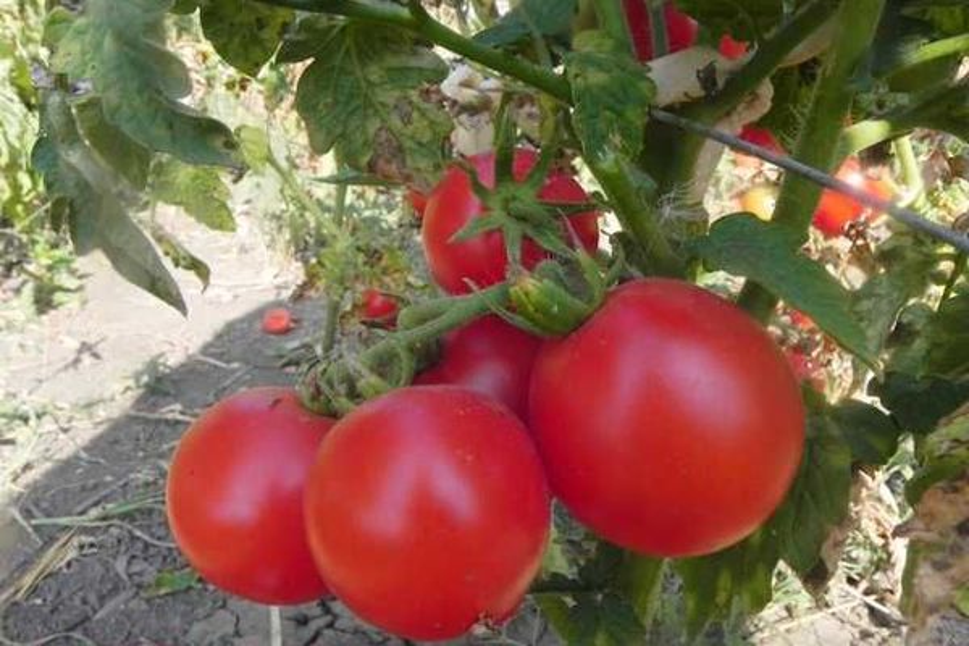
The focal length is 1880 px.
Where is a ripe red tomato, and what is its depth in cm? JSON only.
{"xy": [666, 419], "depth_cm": 47.3}
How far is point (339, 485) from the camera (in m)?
0.48
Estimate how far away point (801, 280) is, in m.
0.47
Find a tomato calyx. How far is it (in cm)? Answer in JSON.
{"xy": [561, 294], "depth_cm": 48.0}
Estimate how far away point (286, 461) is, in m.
0.51
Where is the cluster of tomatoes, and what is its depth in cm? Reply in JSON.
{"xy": [498, 446], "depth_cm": 47.4}
